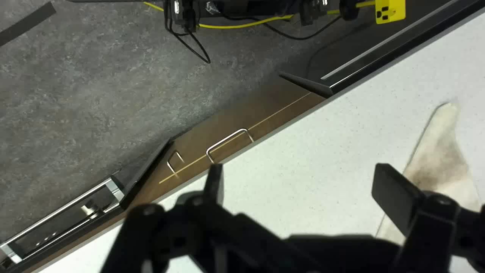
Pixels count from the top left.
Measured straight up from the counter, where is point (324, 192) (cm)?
0.0 cm
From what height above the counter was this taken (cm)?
48.1 cm
